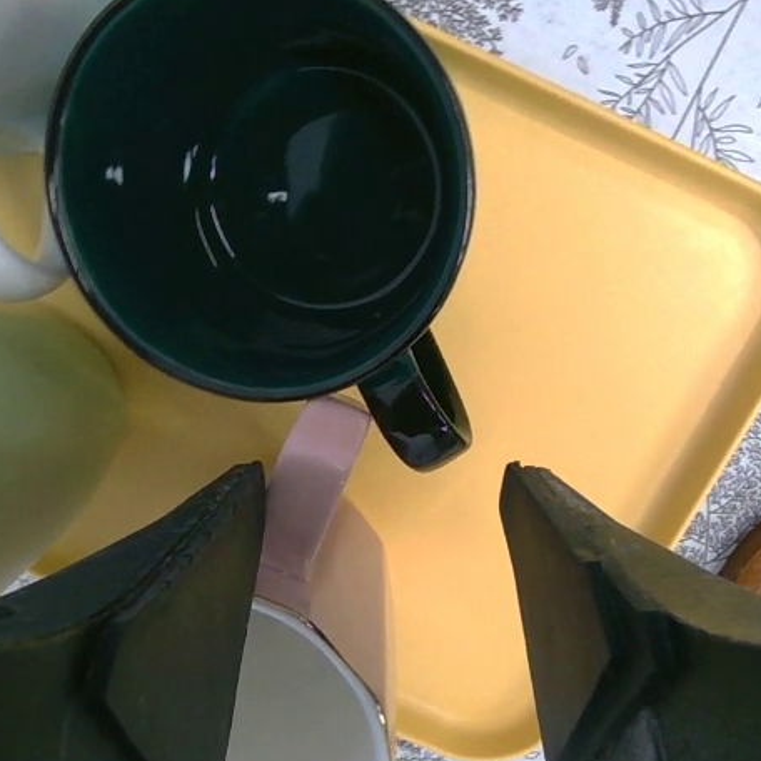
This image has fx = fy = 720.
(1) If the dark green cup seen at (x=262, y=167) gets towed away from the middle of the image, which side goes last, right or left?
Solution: right
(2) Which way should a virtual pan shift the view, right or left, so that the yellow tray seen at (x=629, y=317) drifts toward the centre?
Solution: right
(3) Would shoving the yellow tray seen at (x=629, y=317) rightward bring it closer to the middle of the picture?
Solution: no
